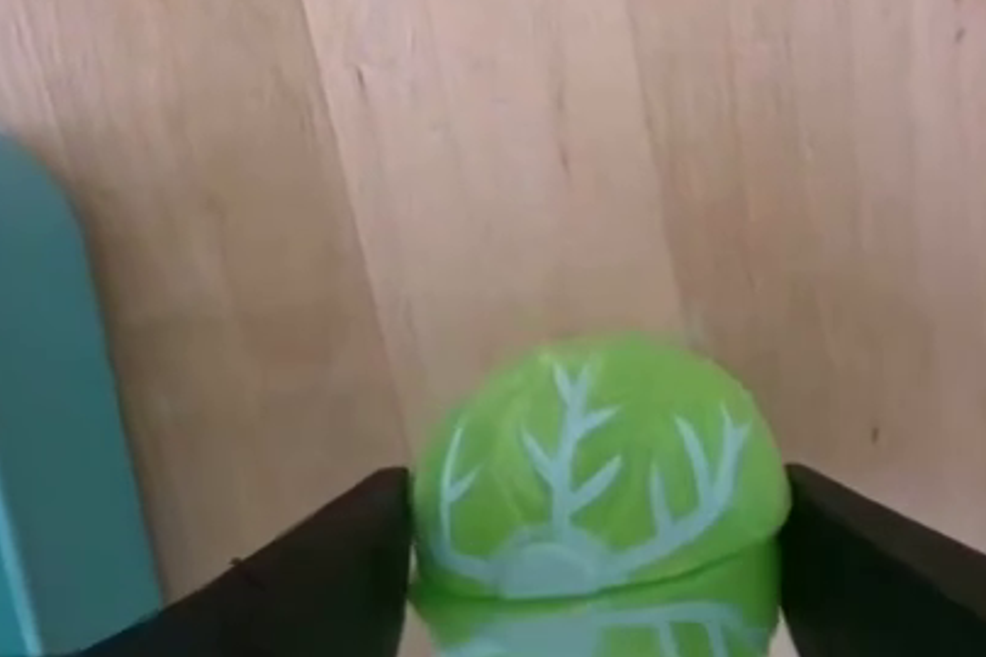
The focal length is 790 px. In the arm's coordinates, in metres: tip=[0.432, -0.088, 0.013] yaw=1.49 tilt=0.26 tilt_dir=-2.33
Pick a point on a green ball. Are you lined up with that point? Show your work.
Green ball: at (597, 531)
Spot straight below the gripper: (588, 497)
Gap right in the image: about 0.004 m
Gap up in the image: about 0.004 m
Image right, in the arm's axes = (cos(yaw), sin(yaw)) = (cos(1.49), sin(1.49)) = (0.081, 0.997)
Image up, in the arm's axes = (-sin(yaw), cos(yaw)) = (-0.997, 0.081)
Move = gap right * image right + gap up * image up = 0.004 * (0.081, 0.997) + 0.004 * (-0.997, 0.081) = (-0.004, 0.004) m
Goal = tip + move = (0.432, -0.088) + (-0.004, 0.004) = (0.428, -0.084) m
Distance to move = sqrt((-0.004)^2 + 0.004^2) = 0.006 m
Lined up (within 0.02 m)? 0.006 < 0.02, so yes
